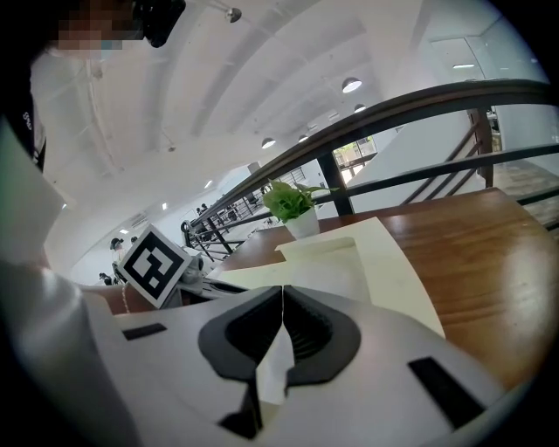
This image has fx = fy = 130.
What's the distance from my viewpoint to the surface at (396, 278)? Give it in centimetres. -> 11.5
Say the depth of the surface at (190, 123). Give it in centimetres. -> 269.9
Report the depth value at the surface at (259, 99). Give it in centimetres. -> 315.1
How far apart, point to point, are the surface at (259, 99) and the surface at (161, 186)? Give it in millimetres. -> 3933
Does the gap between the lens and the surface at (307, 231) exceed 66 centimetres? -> nope
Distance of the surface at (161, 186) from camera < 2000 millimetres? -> nope
